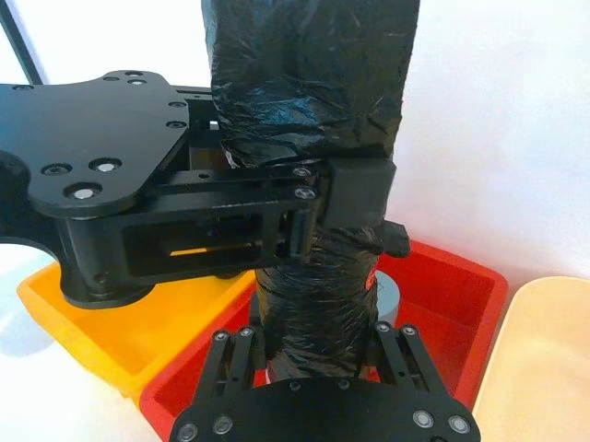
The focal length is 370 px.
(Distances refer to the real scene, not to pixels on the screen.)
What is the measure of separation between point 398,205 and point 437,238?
0.160 feet

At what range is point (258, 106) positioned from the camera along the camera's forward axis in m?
0.09

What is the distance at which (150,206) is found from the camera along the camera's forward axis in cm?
7.0

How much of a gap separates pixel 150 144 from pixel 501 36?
255mm

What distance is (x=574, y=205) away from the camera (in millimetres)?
267

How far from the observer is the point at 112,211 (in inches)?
2.56

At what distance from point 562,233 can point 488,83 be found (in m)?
0.13

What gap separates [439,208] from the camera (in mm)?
333

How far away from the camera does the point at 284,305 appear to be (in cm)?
12.7

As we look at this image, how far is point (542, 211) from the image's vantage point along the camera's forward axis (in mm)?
282

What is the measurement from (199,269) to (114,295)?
18mm

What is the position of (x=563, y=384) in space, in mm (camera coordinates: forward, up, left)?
(295, -135, -220)

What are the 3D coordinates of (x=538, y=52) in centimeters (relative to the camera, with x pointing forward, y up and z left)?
(23.3, 10.9, -15.8)

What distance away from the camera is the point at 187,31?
15.71 inches

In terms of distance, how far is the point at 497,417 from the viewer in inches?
10.91

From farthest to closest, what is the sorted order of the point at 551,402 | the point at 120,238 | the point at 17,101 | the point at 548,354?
the point at 548,354, the point at 551,402, the point at 17,101, the point at 120,238

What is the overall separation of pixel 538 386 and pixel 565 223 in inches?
5.34

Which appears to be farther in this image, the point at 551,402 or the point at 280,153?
the point at 551,402

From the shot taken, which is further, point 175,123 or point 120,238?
point 175,123

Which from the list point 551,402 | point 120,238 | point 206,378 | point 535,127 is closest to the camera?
point 120,238

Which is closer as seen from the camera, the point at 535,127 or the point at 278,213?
the point at 278,213

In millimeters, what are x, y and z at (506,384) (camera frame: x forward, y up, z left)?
(296, -135, -174)

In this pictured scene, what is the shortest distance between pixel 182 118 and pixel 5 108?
0.133ft
